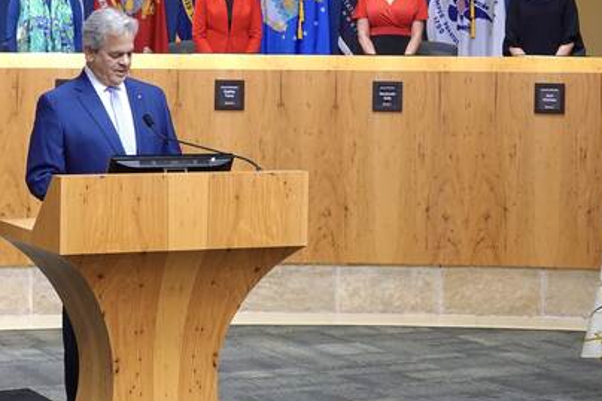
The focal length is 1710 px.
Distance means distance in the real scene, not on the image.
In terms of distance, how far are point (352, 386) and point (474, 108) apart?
213cm

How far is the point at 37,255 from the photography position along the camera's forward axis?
4715 millimetres

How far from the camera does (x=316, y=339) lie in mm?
7774

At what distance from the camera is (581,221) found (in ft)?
27.0

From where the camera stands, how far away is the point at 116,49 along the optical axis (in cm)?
504

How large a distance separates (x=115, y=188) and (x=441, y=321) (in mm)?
4154

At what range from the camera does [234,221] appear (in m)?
4.54

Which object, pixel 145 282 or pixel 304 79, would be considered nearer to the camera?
pixel 145 282

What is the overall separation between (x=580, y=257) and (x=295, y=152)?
4.78ft

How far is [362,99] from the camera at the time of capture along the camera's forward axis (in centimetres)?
825

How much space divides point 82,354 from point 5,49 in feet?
14.3

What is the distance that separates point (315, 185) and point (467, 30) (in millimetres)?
3712

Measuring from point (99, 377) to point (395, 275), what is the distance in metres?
3.79

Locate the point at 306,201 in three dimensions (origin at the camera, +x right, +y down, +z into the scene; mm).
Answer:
(14, 4, 4613)

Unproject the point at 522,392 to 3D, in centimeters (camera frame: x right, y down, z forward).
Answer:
(84, 73, 653)

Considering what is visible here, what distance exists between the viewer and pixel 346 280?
328 inches

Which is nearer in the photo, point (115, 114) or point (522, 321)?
point (115, 114)

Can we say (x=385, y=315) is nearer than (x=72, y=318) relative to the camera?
No

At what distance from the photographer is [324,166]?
324 inches

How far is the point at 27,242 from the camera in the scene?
4627 mm

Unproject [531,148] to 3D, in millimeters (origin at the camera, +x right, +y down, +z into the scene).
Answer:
(1108, -252, 8246)
